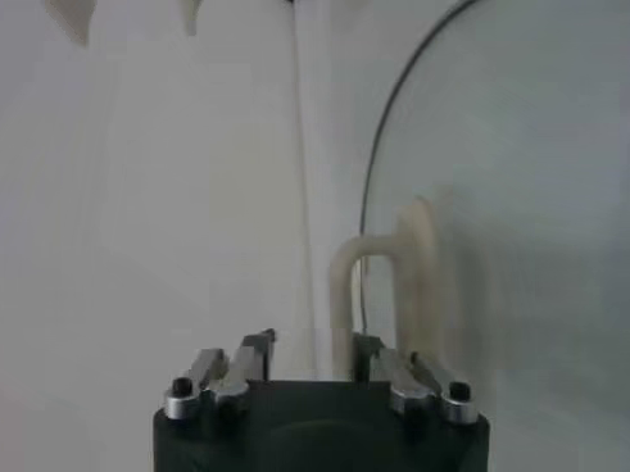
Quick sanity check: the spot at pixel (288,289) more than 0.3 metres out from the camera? Yes.
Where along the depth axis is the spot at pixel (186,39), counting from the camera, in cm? Close to 50.1 centimetres.
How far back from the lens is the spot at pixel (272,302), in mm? The spot at pixel (272,302) sits about 533 millimetres away.
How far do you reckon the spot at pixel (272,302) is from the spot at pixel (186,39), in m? Somewhere around 0.338 metres.
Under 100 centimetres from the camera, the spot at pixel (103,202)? Yes.
